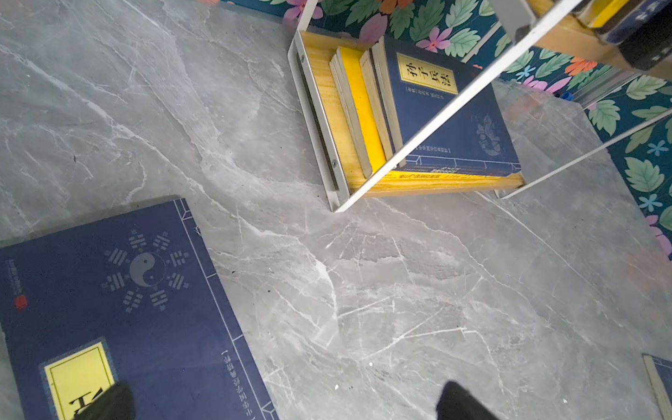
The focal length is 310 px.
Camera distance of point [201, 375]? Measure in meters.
approx. 0.202 meters
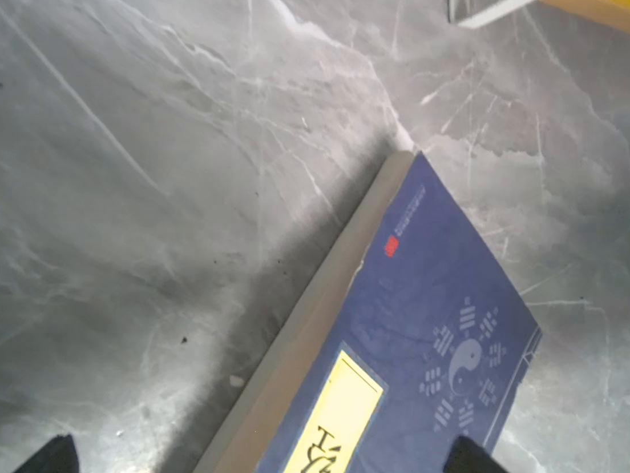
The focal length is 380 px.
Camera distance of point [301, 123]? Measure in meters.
approx. 0.145 meters
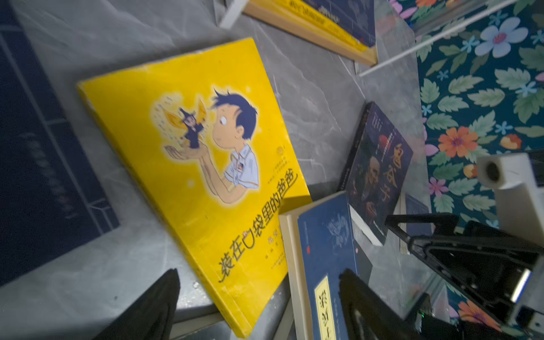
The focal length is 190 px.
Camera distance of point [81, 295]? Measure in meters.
approx. 0.119 meters
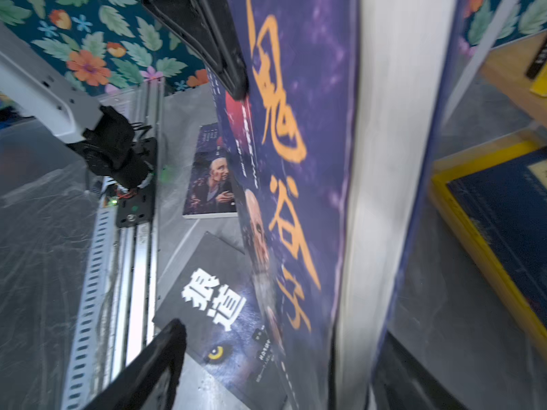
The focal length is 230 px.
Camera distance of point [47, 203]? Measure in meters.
approx. 0.485 meters
